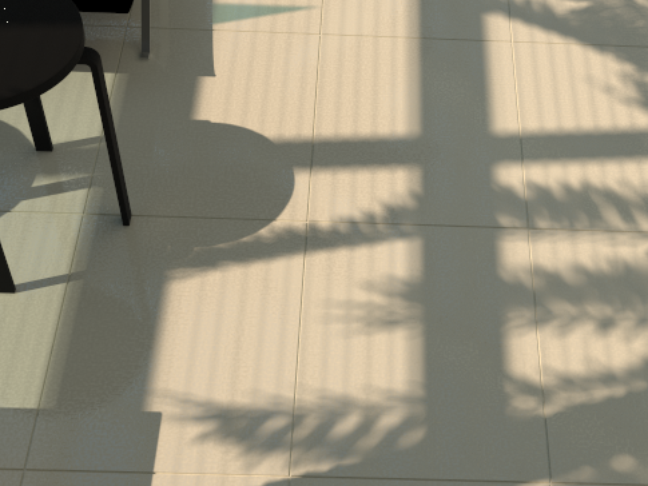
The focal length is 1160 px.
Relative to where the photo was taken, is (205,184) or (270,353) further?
(205,184)

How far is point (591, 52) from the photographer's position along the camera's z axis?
5.11 m

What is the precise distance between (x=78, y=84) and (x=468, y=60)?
161 cm

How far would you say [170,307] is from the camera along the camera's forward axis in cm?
409

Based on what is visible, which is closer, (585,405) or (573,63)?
(585,405)

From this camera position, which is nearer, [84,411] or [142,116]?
[84,411]

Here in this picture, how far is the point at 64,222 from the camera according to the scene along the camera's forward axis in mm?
4392

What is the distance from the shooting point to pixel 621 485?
356cm

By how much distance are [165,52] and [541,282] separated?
194 centimetres

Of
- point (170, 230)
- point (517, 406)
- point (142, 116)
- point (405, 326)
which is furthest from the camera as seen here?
point (142, 116)

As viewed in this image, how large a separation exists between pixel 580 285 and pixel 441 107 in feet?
3.52

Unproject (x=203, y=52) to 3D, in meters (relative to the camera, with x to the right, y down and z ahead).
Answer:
(-0.49, -0.78, 5.10)

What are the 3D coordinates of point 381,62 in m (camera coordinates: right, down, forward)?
(0.25, -0.75, 5.06)

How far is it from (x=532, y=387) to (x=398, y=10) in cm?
213

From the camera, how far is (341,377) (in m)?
3.87

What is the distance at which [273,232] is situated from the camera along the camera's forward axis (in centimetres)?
435

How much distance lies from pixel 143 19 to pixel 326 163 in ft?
3.52

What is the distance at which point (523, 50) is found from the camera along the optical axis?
202 inches

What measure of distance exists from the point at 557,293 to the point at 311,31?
68.9 inches

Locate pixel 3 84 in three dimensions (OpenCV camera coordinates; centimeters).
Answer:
(-96, -46, 370)

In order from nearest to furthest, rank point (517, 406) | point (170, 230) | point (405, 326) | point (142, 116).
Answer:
point (517, 406), point (405, 326), point (170, 230), point (142, 116)

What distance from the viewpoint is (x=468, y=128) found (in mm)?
4760

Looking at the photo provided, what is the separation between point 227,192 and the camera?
177 inches
